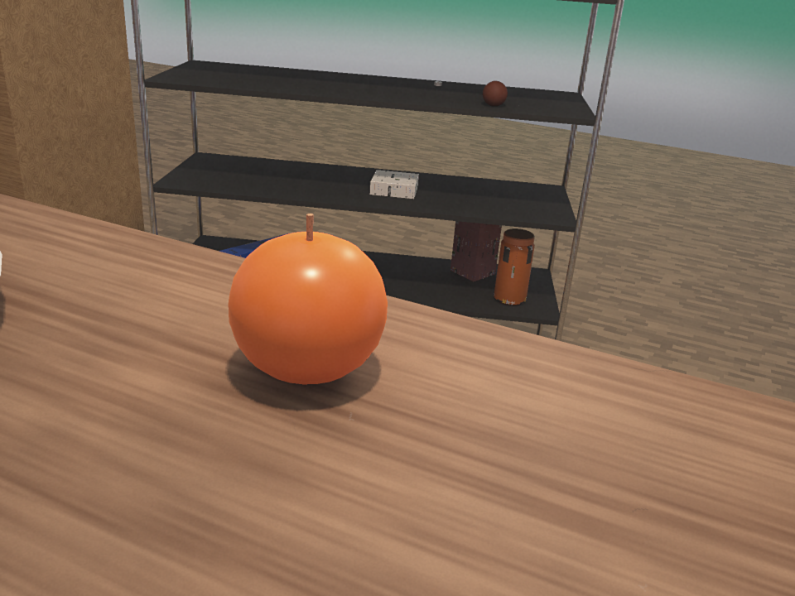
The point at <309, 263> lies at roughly 11 inches from the camera.
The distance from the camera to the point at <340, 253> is 11 inches.
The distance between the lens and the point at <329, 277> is 11 inches.
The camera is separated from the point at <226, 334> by 13 inches.
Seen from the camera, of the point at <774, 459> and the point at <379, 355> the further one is the point at <379, 355>.
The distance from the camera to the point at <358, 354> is 11 inches.
